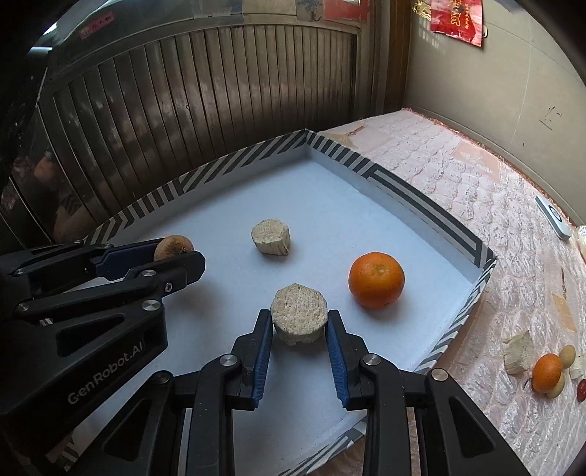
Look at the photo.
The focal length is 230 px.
The dark slatted metal shutter is the target; the vertical direction the pale chunk needs to travel in the image is up.
the pale chunk is the destination; in depth from the camera, the dark slatted metal shutter goes closer
depth from camera, the pale chunk vs the pink patterned cloth at pixel (476, 189): closer
If the robot picked up the dark slatted metal shutter, it would carry it to the pink patterned cloth at pixel (476, 189) by moving it to the right in the frame.
Since the dark slatted metal shutter won't move, the pale chunk must go to the left in the image to meet it.
Considering only the image's vertical axis, the way the pink patterned cloth at pixel (476, 189) lies from the dark slatted metal shutter is down.
